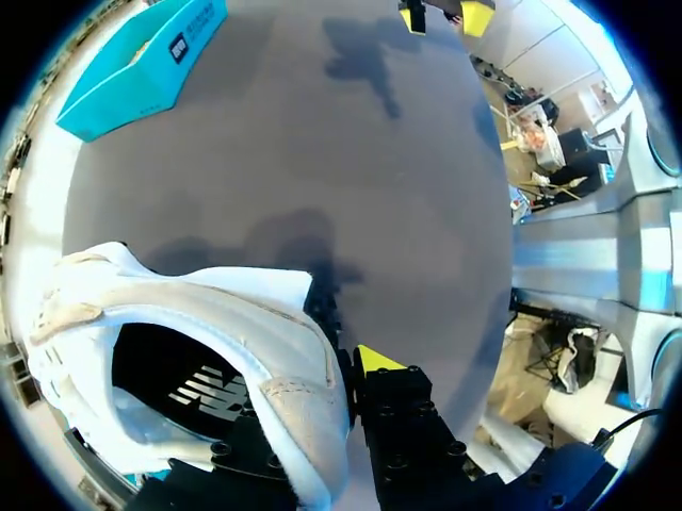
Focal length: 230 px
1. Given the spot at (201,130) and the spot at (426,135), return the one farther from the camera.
spot at (426,135)
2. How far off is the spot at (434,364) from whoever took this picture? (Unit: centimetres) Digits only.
32
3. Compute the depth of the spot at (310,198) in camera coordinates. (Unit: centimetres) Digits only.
28
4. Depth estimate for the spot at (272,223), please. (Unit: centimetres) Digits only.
28
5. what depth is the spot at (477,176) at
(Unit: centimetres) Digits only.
33
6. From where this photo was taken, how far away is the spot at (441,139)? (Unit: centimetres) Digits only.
31
